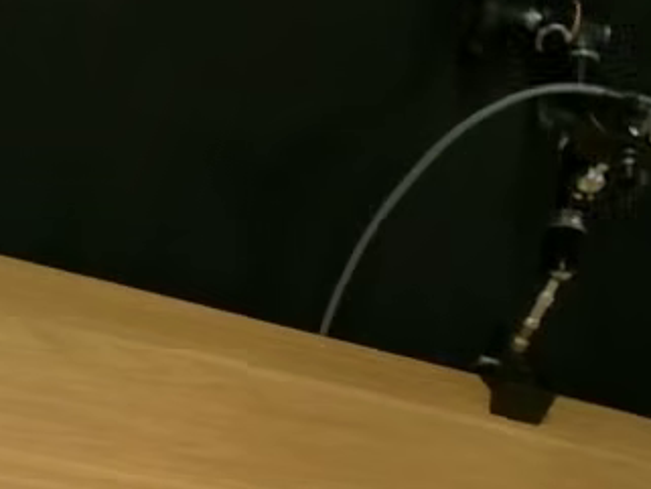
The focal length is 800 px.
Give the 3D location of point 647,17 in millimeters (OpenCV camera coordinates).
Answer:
(249, -175, 656)

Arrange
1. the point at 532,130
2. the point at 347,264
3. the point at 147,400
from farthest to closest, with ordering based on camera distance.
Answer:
the point at 347,264
the point at 532,130
the point at 147,400

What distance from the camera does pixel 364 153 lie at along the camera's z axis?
2.262 ft

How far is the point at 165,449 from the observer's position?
0.49 meters

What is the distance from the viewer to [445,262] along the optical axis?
73.6 centimetres

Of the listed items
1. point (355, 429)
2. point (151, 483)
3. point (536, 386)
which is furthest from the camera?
point (536, 386)

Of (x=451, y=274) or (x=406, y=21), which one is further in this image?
(x=451, y=274)

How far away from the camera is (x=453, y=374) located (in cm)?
66.3

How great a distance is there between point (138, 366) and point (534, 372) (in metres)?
0.31

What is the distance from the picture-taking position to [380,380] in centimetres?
62.5

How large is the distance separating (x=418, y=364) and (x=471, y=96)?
0.729ft

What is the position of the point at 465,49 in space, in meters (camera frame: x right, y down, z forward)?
(0.109, -0.152, 0.650)

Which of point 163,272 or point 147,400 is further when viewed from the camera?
point 163,272

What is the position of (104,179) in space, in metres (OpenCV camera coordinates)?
(-0.196, -0.057, 0.696)

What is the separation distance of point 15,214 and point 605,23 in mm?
526

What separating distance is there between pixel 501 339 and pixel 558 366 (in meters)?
0.17

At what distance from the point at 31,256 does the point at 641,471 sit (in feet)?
1.85

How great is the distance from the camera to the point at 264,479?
496 millimetres

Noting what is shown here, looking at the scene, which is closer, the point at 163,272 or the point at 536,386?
the point at 536,386

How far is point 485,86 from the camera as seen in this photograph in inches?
26.10

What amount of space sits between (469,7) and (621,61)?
0.14 m

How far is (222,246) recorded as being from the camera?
2.406 ft

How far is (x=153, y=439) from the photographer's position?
1.622 ft
